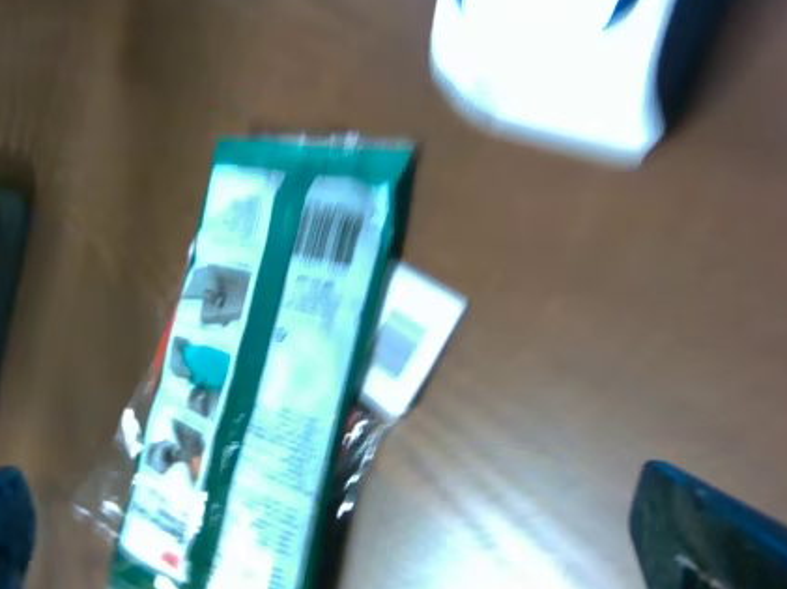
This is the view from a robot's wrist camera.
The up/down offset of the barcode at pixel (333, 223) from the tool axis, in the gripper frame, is 1 in down.
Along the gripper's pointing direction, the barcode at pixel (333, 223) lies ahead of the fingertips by 9 in.
